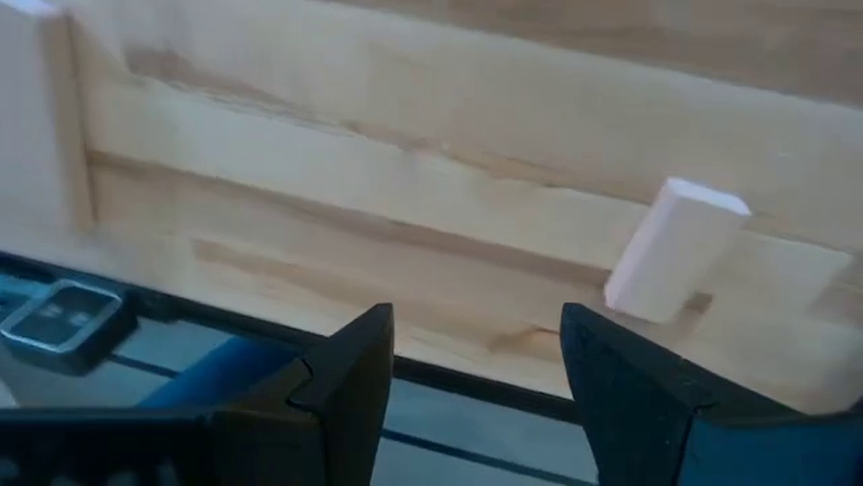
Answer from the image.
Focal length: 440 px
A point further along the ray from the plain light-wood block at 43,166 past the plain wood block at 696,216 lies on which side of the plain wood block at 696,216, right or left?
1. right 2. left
1
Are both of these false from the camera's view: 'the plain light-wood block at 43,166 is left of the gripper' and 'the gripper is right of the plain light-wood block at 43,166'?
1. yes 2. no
2
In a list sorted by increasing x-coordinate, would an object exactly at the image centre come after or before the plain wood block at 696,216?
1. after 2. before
2
